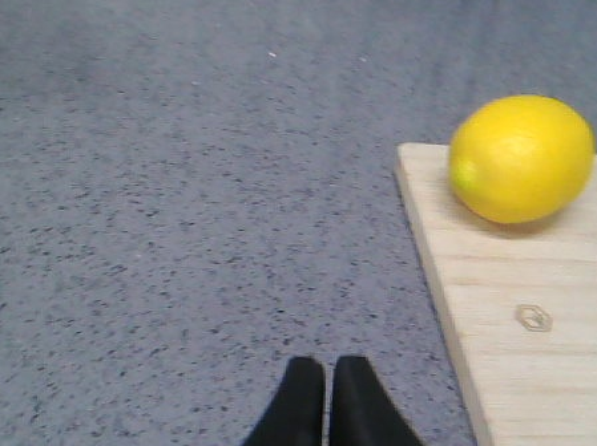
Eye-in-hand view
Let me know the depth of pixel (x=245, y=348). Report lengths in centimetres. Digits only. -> 30.0
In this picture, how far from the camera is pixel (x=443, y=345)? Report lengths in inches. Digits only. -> 12.3
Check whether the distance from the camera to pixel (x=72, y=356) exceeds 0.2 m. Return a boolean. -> True
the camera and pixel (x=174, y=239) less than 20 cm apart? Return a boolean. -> False
